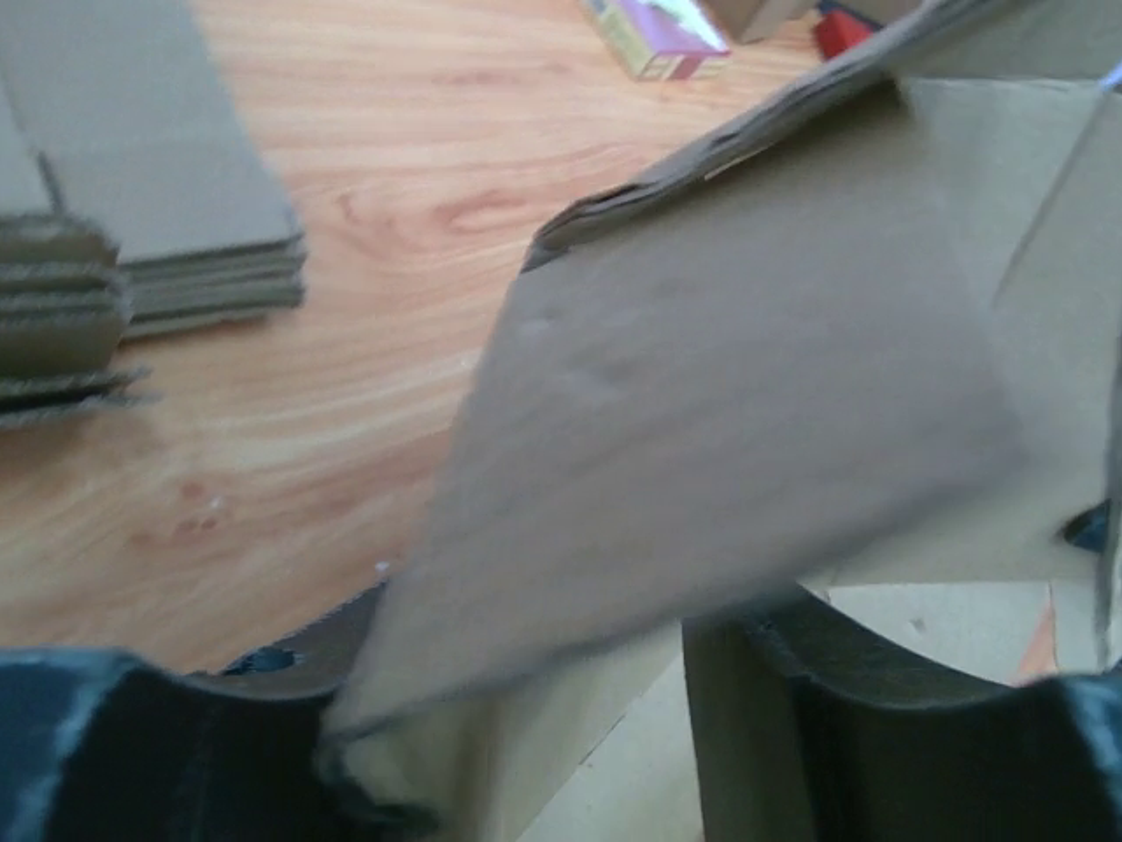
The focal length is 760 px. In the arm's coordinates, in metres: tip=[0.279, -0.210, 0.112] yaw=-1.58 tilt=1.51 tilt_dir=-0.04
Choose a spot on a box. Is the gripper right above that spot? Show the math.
Box: pixel (660, 34)
Where the gripper would land: (412, 664)
Offset right in the image ≈ 0.088 m
Offset up in the image ≈ 0.402 m
Image right, in the arm's axes = (cos(yaw), sin(yaw)) = (cos(-1.58), sin(-1.58)) = (-0.009, -1.000)
Image up, in the arm's axes = (-sin(yaw), cos(yaw)) = (1.000, -0.009)
Move = offset right × image right + offset up × image up = 0.088 × (-0.009, -1.000) + 0.402 × (1.000, -0.009) = (0.401, -0.092) m
New position = tip + move = (0.279, -0.210) + (0.401, -0.092) = (0.680, -0.302) m
Distance to move = √(0.401² + (-0.092)²) = 0.411 m
Lined up (within 0.02 m)? 0.411 ≥ 0.02, so no
